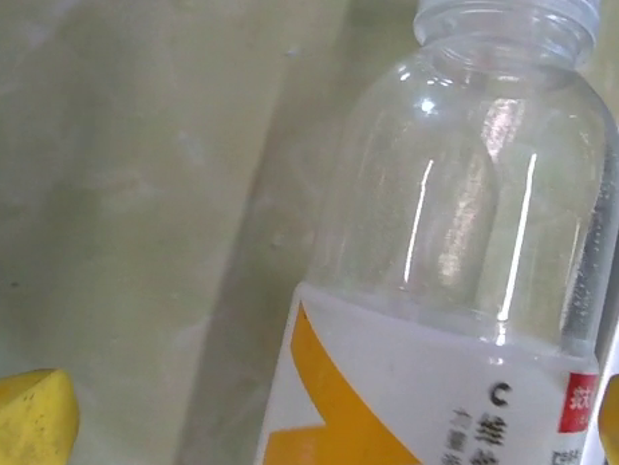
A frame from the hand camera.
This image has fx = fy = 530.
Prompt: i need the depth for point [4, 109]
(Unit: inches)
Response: The depth is 5.6 inches.

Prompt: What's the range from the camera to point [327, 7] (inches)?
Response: Around 5.8 inches.

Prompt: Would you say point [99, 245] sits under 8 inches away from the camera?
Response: yes

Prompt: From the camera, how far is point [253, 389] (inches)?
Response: About 6.0 inches.

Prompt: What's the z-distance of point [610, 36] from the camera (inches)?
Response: Depth: 6.0 inches.

